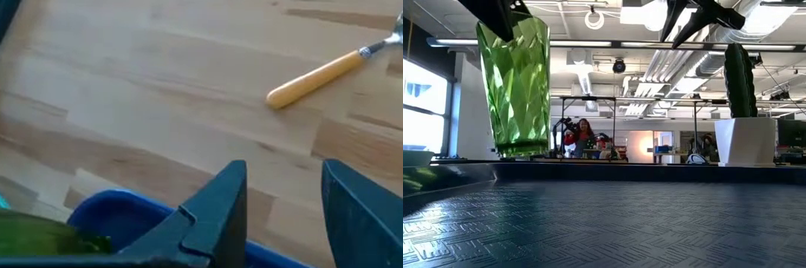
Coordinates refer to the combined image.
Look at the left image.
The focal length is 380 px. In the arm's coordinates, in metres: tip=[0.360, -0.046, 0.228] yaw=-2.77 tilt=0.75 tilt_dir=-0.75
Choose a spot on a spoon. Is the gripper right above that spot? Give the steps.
Spoon: at (363, 55)
Spot straight below the gripper: (371, 211)
Offset right in the picture ≈ 0.004 m
Offset up in the picture ≈ 0.140 m
Picture right, in the arm's axes = (cos(yaw), sin(yaw)) = (cos(-2.77), sin(-2.77)) = (-0.932, -0.363)
Picture up, in the arm's axes = (-sin(yaw), cos(yaw)) = (0.363, -0.932)
Move = offset right × picture right + offset up × picture up = 0.004 × (-0.932, -0.363) + 0.140 × (0.363, -0.932) = (0.047, -0.132) m
Goal = tip + move = (0.360, -0.046) + (0.047, -0.132) = (0.407, -0.178) m
Distance to move = √(0.047² + (-0.132)²) = 0.140 m
Lined up (within 0.02 m)? 0.140 ≥ 0.02, so no
